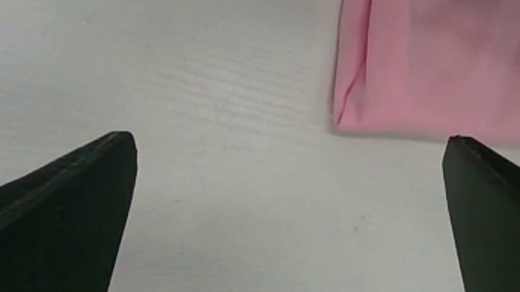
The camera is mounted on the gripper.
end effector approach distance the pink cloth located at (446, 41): 143 mm.
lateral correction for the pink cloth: Right.
